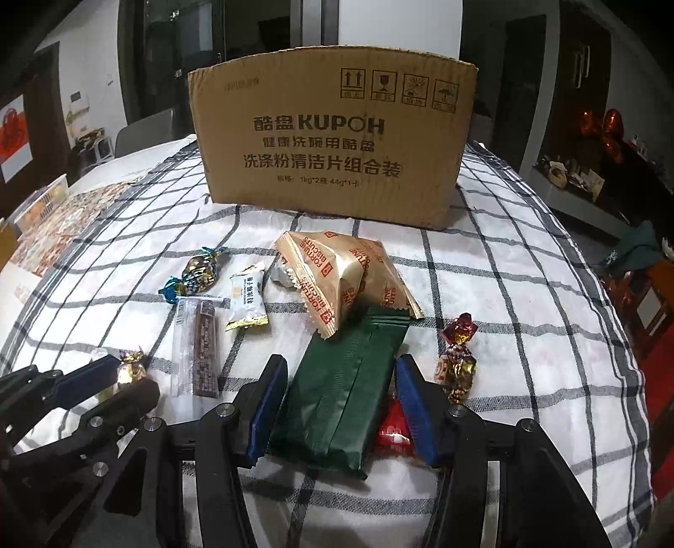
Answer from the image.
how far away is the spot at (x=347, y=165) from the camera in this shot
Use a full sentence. The spot at (x=347, y=165) is at a depth of 0.188 m.
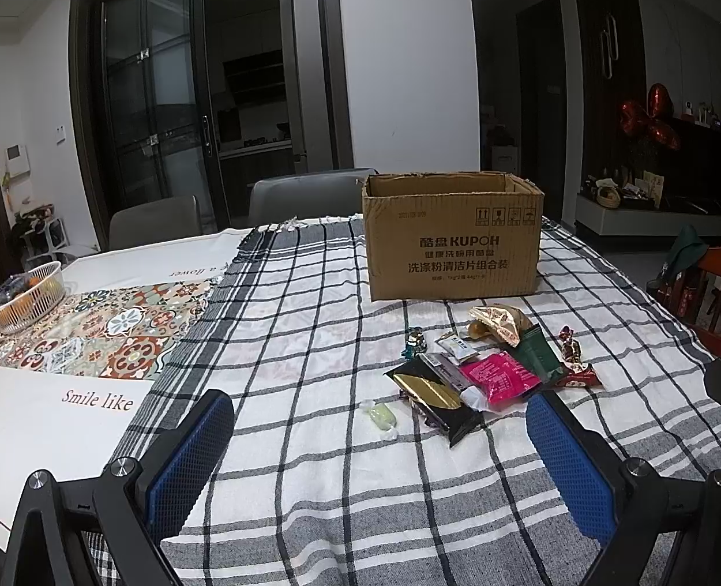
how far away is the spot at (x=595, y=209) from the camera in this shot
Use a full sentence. The spot at (x=595, y=209) is at a depth of 2.029 m.
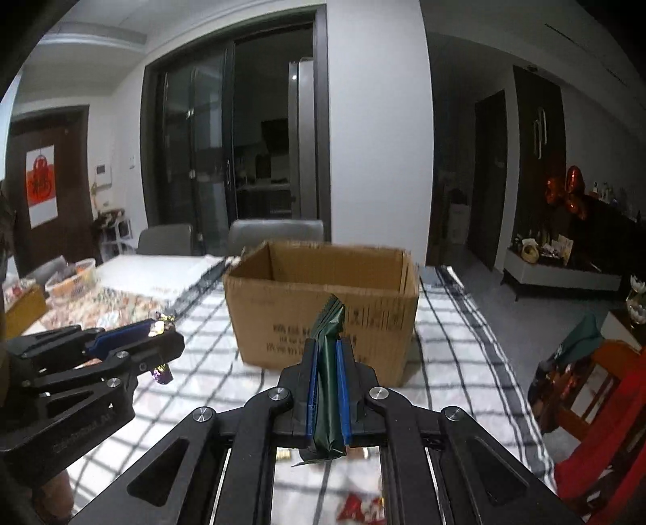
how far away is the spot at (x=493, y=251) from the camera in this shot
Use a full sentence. The spot at (x=493, y=251) is at a depth of 2.374 m.
